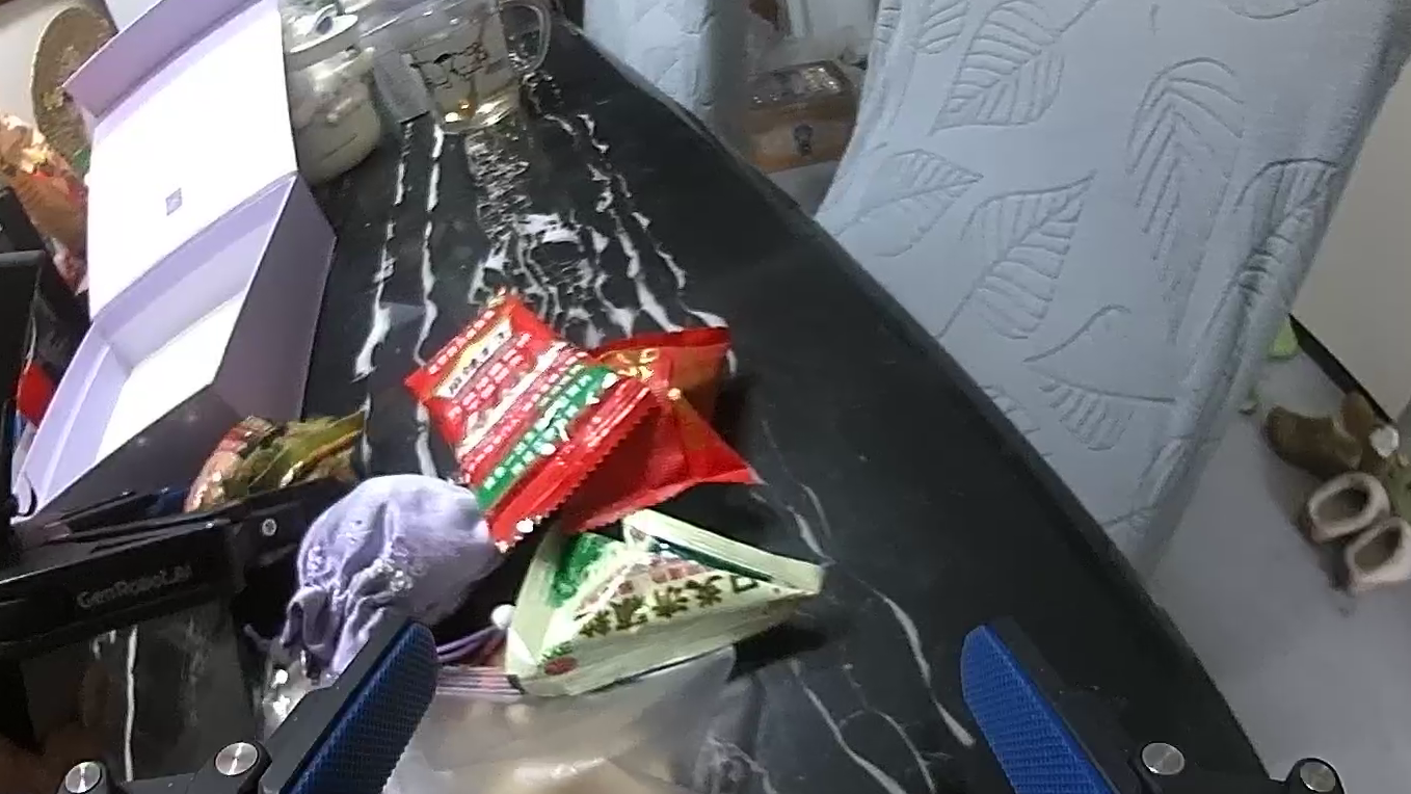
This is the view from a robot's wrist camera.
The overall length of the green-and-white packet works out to 7 cm.
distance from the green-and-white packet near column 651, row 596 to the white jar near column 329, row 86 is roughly 50 cm
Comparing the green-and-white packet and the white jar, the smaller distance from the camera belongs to the green-and-white packet.
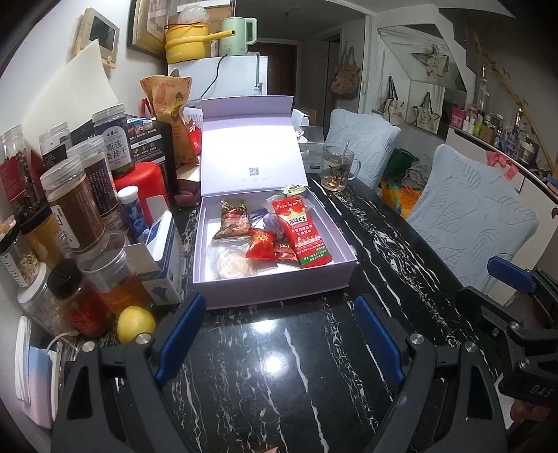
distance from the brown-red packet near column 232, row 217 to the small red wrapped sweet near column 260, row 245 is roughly 8 cm
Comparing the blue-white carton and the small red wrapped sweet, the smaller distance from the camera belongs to the blue-white carton.
